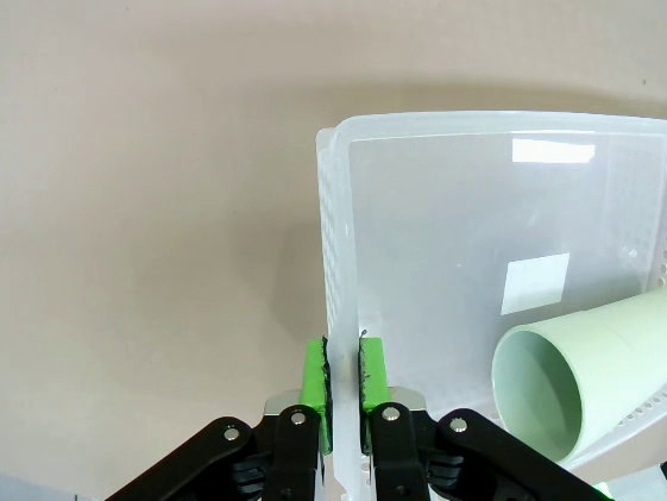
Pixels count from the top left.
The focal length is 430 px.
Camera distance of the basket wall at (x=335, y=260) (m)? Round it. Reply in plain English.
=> The basket wall at (x=335, y=260) has a depth from the camera of 0.15 metres.
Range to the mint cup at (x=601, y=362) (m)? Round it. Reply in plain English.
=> The camera's distance to the mint cup at (x=601, y=362) comes out to 0.19 metres.
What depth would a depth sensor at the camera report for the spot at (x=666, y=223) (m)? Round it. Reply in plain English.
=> Along the camera's viewing axis, the spot at (x=666, y=223) is 0.25 metres out.
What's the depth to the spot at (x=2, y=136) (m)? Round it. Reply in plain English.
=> From where the picture was taken, the spot at (x=2, y=136) is about 0.23 metres away.
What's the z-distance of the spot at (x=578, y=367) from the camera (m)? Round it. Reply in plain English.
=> Relative to the camera, the spot at (x=578, y=367) sits at a depth of 0.19 metres.
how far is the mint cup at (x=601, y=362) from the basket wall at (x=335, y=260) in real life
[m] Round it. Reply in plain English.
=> Going straight from the basket wall at (x=335, y=260) to the mint cup at (x=601, y=362) covers 0.16 metres.
